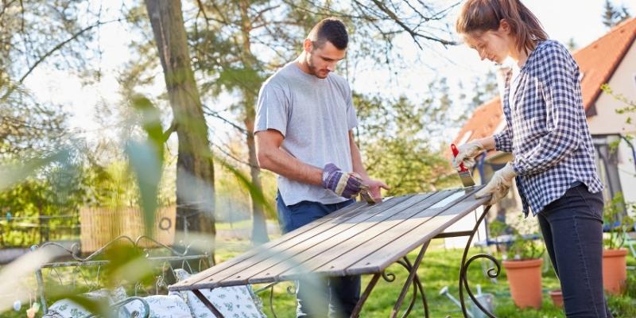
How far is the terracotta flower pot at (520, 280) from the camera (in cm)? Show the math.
Edges: (522, 260), (522, 308)
True size ≈ 34.2 cm
Size in pixels = 308 - 260 = 48 px
Focal length ≈ 670 px
Distance from the camera = focal length * true size / size in pixels = 670 * 34.2 / 48 = 477.4 cm
